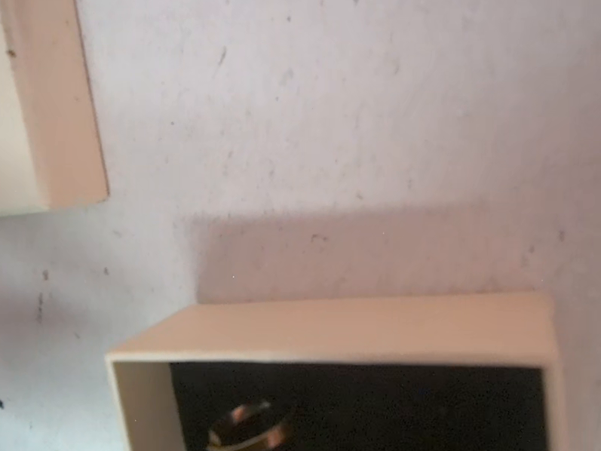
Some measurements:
Question: In three-dimensional space, how far apart are point (203, 165) and point (139, 200), in centimetres? Answer in a sentence.
Answer: Going straight from point (203, 165) to point (139, 200) covers 2.4 centimetres.

Question: What's the distance from my viewpoint to point (332, 91), in centimetres? Answer in a sentence.
Answer: The range from the camera to point (332, 91) is 11.5 centimetres.

Question: What's the depth to point (129, 397), in centimetres? Answer in a sentence.
Answer: The range from the camera to point (129, 397) is 11.3 centimetres.

